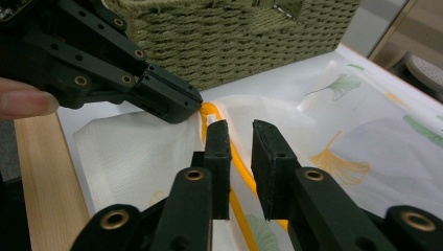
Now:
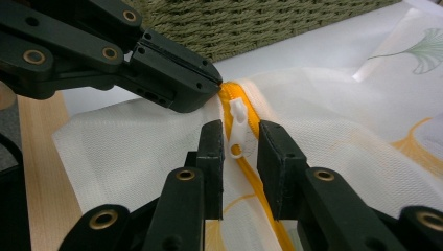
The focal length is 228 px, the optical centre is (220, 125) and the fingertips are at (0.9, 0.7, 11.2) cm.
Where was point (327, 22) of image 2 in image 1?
[277, 65]
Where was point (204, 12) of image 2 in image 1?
[180, 58]
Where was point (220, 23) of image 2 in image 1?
[193, 66]
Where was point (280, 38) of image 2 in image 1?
[241, 76]
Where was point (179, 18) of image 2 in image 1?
[161, 62]
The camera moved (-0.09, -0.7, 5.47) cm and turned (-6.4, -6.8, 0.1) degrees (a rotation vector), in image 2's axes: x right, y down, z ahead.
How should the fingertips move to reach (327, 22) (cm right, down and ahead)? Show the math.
Match in image 1: (277, 65)
Lens distortion: small
With the camera's turn undone = (277, 65) rotated by (6.4, 6.8, -0.1) degrees = (309, 34)
Shift in x = 309 - 327 = -18 px
Pixels from centre = 309 - 220 = 89 px
Depth = (focal length × move right - pixels from centre × move ahead) / shift = (228 × (-0.09) - 89 × 5.47) / (-18) = (-20.52 - 486.83) / (-18) = -507.35 / (-18) = 28.2 cm
Right of the camera ≈ 13.4 cm
Down from the camera ≈ -12.8 cm
From the fingertips = (right, down, depth) - fingertips = (13.4, -12.8, 28.2) - (0.9, 0.7, 11.2) = (12.5, -13.5, 17.0) cm
Would the fingertips close on that exact spot? no
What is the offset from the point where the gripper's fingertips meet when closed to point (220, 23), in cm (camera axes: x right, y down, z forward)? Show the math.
Match in image 1: (193, 66)
Lens distortion: small
With the camera's turn undone = (193, 66) rotated by (6.4, 6.8, -0.1) degrees = (220, 38)
Shift in y = 38 - 23 = 15 px
Pixels from centre = 38 - 125 = -87 px
Depth = (focal length × move down - pixels from centre × move ahead) / shift = (228 × (-0.7) - (-87) × 5.47) / 15 = (-159.6 - (-475.89)) / 15 = 316.29 / 15 = 21.1 cm
Right of the camera = (x - centre x) × depth / focal length = (220 - 220) × 21.1 / 228 = 0.0 cm
Down from the camera = (y - centre y) × depth / focal length = (23 - 125) × 21.1 / 228 = -9.4 cm
From the fingertips = (right, down, depth) - fingertips = (0.0, -9.4, 21.1) - (0.9, 0.7, 11.2) = (-0.9, -10.1, 9.9) cm
Would the fingertips close on that exact spot? no
